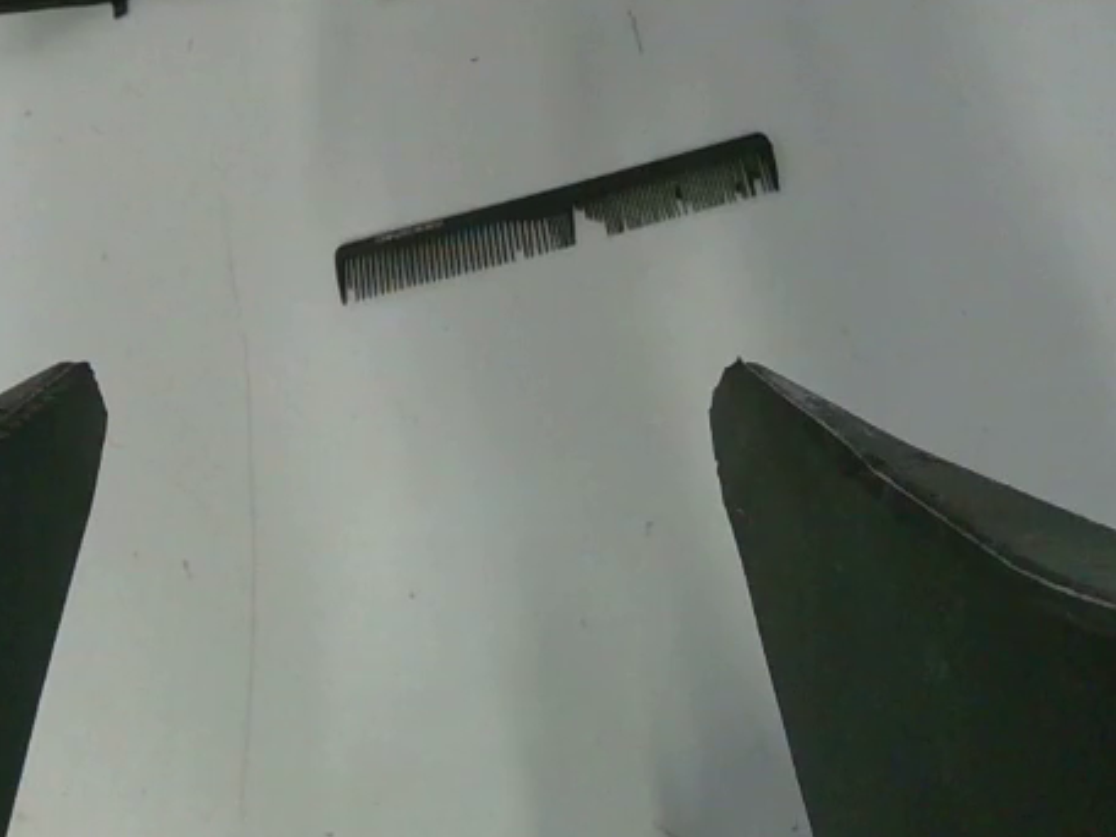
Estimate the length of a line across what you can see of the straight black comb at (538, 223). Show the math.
Physical size: about 18.3 cm
Endpoints: (338, 277), (775, 160)
Apparent size = sqrt((775 - 338)^2 + (277 - 160)^2) = 452 px
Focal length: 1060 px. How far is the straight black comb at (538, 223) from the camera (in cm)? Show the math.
Depth = focal length * physical size / apparent size = 1060 * 18.3 / 452 = 42.9 cm
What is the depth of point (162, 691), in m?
0.395
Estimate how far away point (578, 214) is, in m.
0.424
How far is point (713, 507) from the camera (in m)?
0.352
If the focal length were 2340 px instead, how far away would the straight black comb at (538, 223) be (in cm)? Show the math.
Depth = focal length * physical size / apparent size = 2340 * 18.3 / 452 = 94.7 cm
